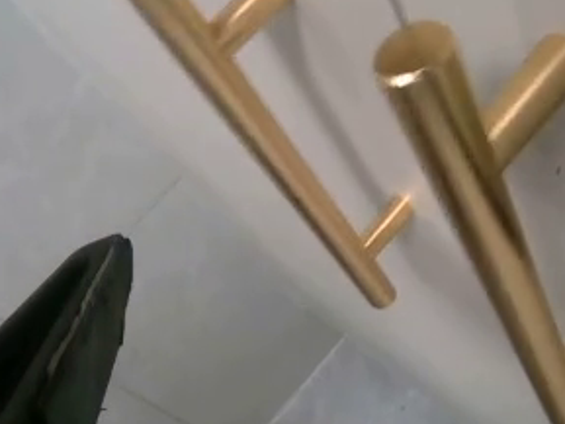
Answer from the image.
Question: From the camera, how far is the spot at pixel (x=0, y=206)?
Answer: about 0.59 m

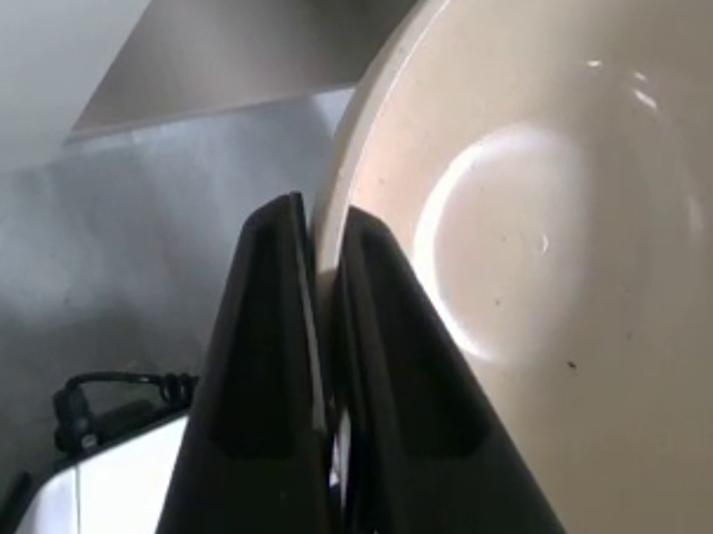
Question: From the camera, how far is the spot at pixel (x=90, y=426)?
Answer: about 0.54 m

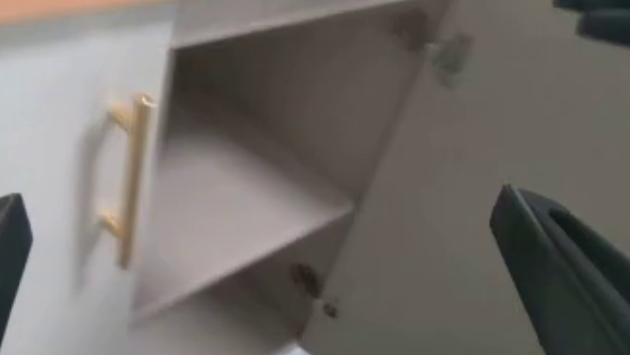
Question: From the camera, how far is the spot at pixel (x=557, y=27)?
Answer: about 0.66 m

